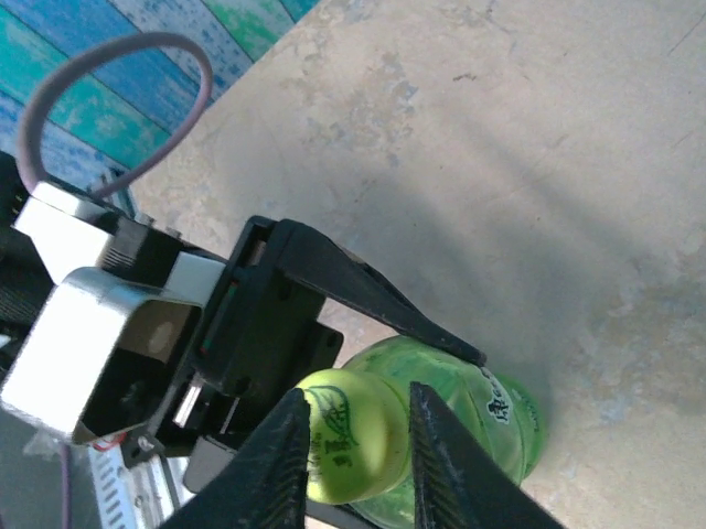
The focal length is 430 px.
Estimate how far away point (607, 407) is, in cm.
26.1
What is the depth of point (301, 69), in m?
0.51
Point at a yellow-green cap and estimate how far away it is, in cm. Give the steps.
Position in the image: (359, 449)
Edges: (350, 371), (363, 499)
Apparent size = √((363 - 350)² + (499 - 371)²) = 129 px
Physical size ≈ 2.8 cm
Depth = focal length · physical size / apparent size = 430 · 2.8 / 129 = 9.3 cm
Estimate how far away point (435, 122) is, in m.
0.40
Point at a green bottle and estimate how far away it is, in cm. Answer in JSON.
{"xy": [359, 401], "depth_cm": 9.8}
